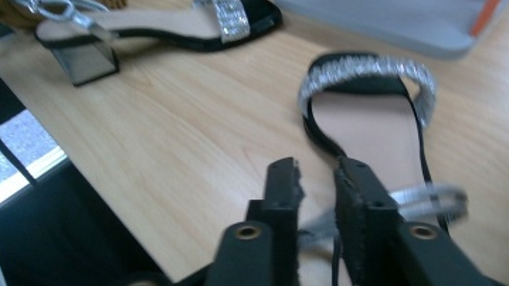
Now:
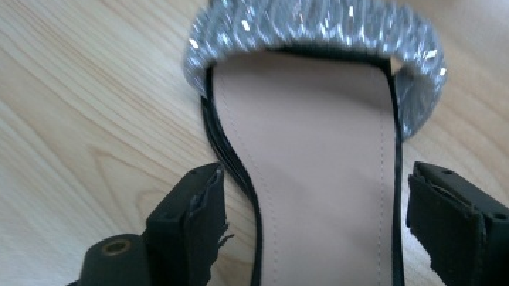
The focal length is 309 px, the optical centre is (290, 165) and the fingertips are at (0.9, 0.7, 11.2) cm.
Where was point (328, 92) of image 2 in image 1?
[375, 107]
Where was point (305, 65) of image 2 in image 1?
[361, 97]
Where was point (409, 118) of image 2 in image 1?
[423, 114]
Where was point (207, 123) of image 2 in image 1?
[308, 128]
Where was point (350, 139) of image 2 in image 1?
[391, 126]
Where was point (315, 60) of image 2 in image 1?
[366, 94]
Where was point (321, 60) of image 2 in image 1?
[369, 94]
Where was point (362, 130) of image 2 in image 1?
[397, 122]
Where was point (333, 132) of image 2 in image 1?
[380, 124]
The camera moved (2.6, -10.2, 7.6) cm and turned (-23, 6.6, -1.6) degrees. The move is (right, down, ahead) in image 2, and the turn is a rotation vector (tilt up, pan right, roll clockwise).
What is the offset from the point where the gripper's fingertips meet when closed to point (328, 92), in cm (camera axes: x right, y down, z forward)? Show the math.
In image 1: (375, 107)
Lens distortion: small
Without the rotation = (375, 107) rotated by (23, -6.6, 1.6) degrees = (352, -34)
Disparity in y = -34 - 92 = -126 px
Pixels from centre = -34 - 165 = -199 px
Depth = (focal length * move down - pixels from centre * move ahead) / disparity = (309 * (-10.2) - (-199) * 7.6) / (-126) = (-3151.8 - (-1512.4)) / (-126) = -1639.4 / (-126) = 13.0 cm
Right of the camera = (x - centre x) * depth / focal length = (328 - 290) * 13.0 / 309 = 1.6 cm
Down from the camera = (y - centre y) * depth / focal length = (92 - 165) * 13.0 / 309 = -3.1 cm
Offset = (right, down, depth) - fingertips = (1.6, -3.1, 13.0) - (0.9, 0.7, 11.2) = (0.7, -3.8, 1.8) cm
Between the fingers? no
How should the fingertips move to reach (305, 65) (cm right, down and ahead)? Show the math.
In image 1: (361, 97)
Lens distortion: small
Without the rotation = (361, 97) rotated by (23, -6.6, 1.6) degrees = (338, -49)
Disparity in y = -49 - 65 = -114 px
Pixels from centre = -49 - 165 = -214 px
Depth = (focal length * move down - pixels from centre * move ahead) / disparity = (309 * (-10.2) - (-214) * 7.6) / (-114) = (-3151.8 - (-1626.4)) / (-114) = -1525.4 / (-114) = 13.4 cm
Right of the camera = (x - centre x) * depth / focal length = (305 - 290) * 13.4 / 309 = 0.7 cm
Down from the camera = (y - centre y) * depth / focal length = (65 - 165) * 13.4 / 309 = -4.3 cm
Offset = (right, down, depth) - fingertips = (0.7, -4.3, 13.4) - (0.9, 0.7, 11.2) = (-0.2, -5.0, 2.2) cm
Between the fingers? no
